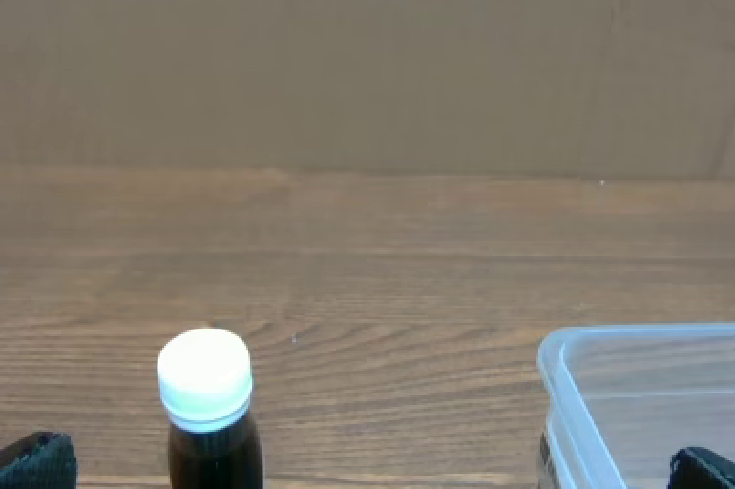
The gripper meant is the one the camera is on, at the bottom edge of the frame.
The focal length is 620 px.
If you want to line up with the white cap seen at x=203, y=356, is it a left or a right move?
Left.

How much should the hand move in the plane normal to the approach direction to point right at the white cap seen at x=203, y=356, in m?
Left 0.053 metres / down 0.047 metres.

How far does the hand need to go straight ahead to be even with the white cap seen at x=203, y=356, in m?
0.094 metres.

